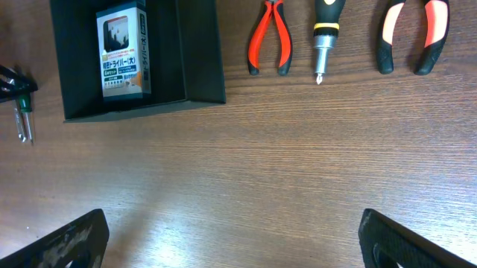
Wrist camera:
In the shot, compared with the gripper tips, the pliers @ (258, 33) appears higher.
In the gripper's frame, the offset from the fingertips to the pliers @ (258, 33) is 0.025 m right, 0.060 m up and 0.230 m forward.
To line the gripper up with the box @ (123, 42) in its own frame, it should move 0.161 m left and 0.048 m up.
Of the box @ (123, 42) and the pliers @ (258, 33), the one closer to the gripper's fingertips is the pliers.
